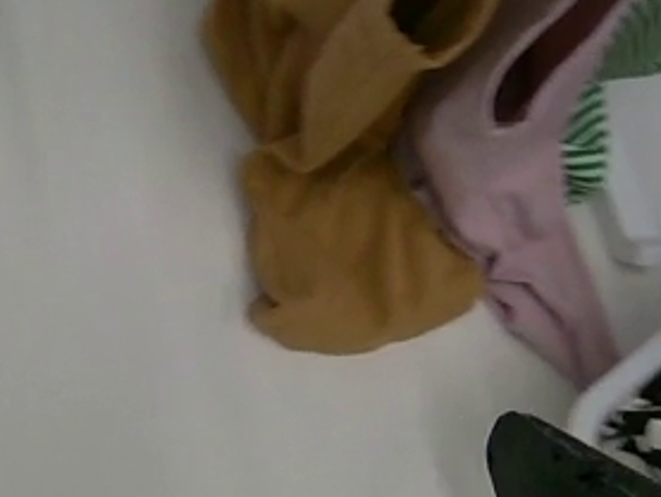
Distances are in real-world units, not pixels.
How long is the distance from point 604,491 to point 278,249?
0.434 metres

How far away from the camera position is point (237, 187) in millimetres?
571

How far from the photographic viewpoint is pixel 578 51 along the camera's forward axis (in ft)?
1.468

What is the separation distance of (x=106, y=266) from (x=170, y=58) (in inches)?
6.24

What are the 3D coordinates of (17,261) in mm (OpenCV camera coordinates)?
(-168, 7, 487)

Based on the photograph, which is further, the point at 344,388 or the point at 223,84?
the point at 223,84

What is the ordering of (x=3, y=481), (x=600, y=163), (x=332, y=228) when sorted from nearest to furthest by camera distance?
(x=3, y=481), (x=332, y=228), (x=600, y=163)

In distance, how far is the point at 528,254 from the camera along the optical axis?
2.027 feet

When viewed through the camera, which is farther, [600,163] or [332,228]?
[600,163]

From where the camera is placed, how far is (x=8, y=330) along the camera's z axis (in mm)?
467

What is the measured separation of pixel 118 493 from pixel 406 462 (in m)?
0.170

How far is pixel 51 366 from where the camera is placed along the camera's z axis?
1.535ft

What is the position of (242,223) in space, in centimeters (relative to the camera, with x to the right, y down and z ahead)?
(-5.4, -1.5, 56.0)

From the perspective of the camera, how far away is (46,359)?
0.469 m

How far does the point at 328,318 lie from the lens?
0.527m

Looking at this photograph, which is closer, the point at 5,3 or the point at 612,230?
the point at 5,3

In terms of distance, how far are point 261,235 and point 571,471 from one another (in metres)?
0.430

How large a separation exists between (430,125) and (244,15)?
0.497ft

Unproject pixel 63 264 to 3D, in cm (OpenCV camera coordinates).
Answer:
(-14.6, 0.8, 49.8)

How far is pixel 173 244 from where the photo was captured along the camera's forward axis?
533mm

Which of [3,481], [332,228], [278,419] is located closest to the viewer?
[3,481]

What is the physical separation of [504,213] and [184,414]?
23.1 cm

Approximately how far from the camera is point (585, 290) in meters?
0.643
